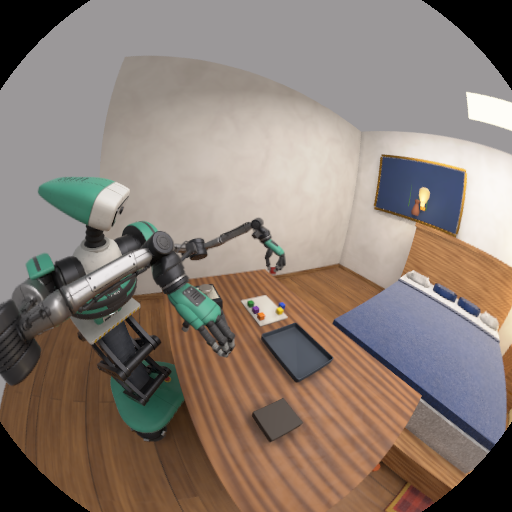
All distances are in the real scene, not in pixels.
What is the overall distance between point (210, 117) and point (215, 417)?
88.72 inches

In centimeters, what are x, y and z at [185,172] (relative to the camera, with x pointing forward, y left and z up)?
(164.9, 71.9, 85.2)

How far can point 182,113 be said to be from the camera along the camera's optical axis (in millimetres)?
1362

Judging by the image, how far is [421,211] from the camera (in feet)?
6.321

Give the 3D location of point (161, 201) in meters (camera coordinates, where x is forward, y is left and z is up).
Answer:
(1.643, 0.960, 0.554)

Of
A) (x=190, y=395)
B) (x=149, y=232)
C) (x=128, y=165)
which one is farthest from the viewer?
(x=128, y=165)

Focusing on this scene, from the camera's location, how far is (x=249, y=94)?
1.558 metres

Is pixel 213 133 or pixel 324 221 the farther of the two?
pixel 324 221

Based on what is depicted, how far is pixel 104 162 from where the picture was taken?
1181 millimetres

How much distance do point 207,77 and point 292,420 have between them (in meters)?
2.613

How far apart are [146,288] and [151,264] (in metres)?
1.931

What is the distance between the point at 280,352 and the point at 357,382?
317 millimetres

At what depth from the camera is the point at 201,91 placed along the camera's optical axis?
1327 mm

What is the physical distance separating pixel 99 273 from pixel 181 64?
230.0cm

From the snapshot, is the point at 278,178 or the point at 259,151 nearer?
the point at 259,151

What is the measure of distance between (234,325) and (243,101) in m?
2.220

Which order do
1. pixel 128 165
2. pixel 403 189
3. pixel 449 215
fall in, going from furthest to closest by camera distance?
1. pixel 403 189
2. pixel 449 215
3. pixel 128 165

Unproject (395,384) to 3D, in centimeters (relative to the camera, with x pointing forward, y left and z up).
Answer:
(42.9, -52.8, -48.6)

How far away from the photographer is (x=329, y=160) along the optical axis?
8.103ft

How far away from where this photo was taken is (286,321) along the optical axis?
2.600 feet

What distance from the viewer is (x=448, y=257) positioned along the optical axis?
1477 mm

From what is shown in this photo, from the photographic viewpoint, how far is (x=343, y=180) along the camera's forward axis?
9.111ft

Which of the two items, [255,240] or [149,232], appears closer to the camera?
[149,232]
